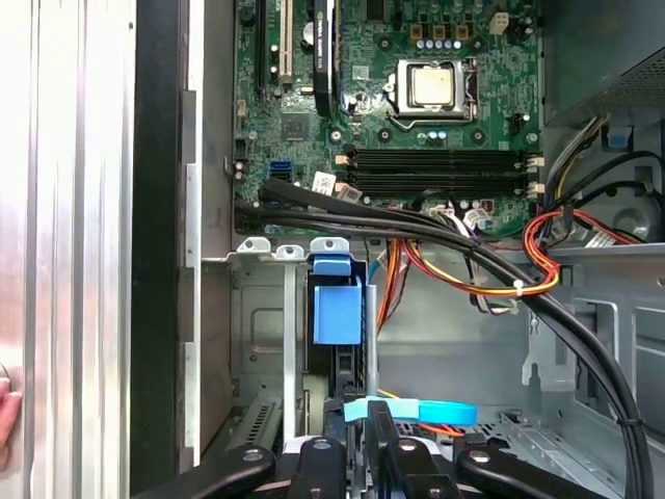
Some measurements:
Question: Judge whether the spot at pixel column 92, row 126 lies more than 7.3 inches away from the camera.
Answer: Yep.

Question: Depth estimate for the spot at pixel column 393, row 469, please. Tell me briefly.
Answer: Maybe 3.9 inches.

Question: Say which is nearer to the lens: the spot at pixel column 441, row 463 or the spot at pixel column 484, row 161. Tell me briefly.
Answer: Looks like the spot at pixel column 441, row 463.

Question: What's the distance between the spot at pixel column 484, row 161 and the spot at pixel column 267, row 383? Tell me briefly.
Answer: Just about 9.8 inches.

Question: Where along the depth axis is the spot at pixel column 267, row 383, counting from the camera? Tell me briefly.
Answer: I'd estimate 13.2 inches.

Question: How far away does the spot at pixel column 367, row 165 sit from the point where this was shot? Tell me briefly.
Answer: 12.6 inches, roughly.

Question: Report the depth value at the spot at pixel column 490, row 422. Tell me briefly.
Answer: Roughly 13.0 inches.

Question: What is the true 3D distance from the spot at pixel column 441, row 463 to the spot at pixel column 393, row 469? Tell me briefly.
Answer: About 0.7 inches.

